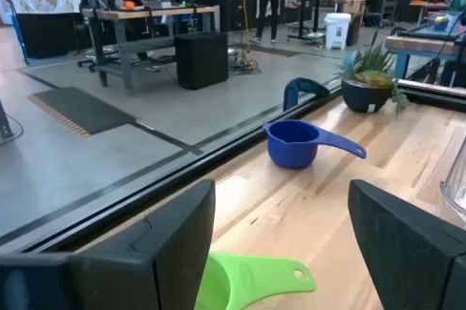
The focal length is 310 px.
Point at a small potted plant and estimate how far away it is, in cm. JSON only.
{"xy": [369, 86], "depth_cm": 59.7}
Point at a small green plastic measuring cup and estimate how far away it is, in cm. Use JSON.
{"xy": [243, 279], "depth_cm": 21.3}
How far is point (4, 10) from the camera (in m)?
5.254
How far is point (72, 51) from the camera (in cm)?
503.8
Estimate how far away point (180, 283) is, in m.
0.072
